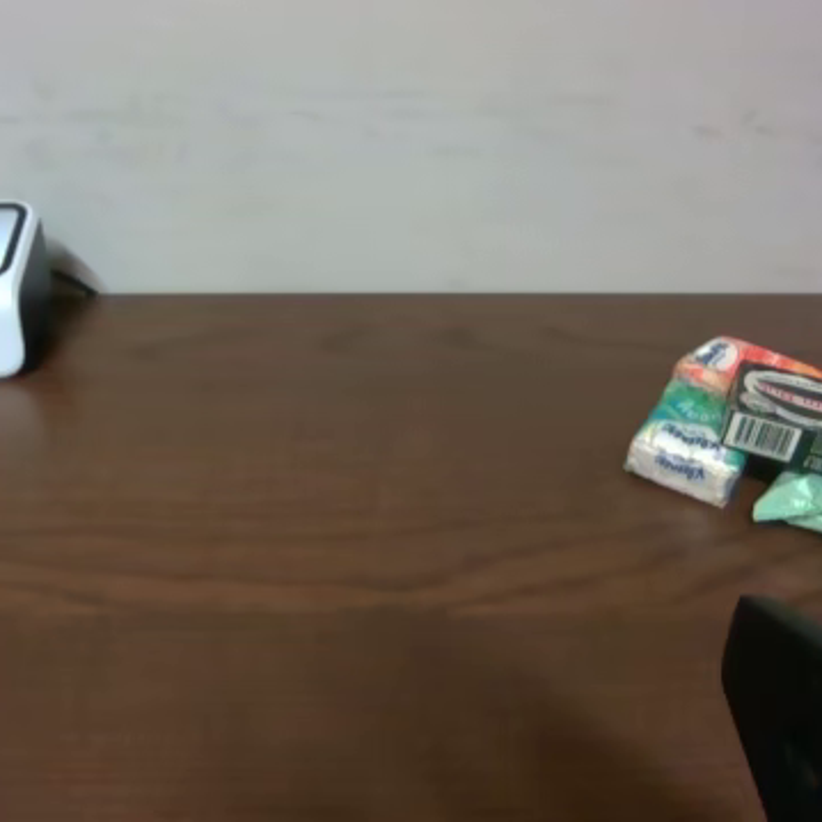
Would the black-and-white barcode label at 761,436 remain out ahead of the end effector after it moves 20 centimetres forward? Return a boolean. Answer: True
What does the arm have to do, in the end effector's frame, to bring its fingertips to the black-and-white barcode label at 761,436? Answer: Right: 21.4 centimetres; down: 9.6 centimetres; forward: 26.0 centimetres.
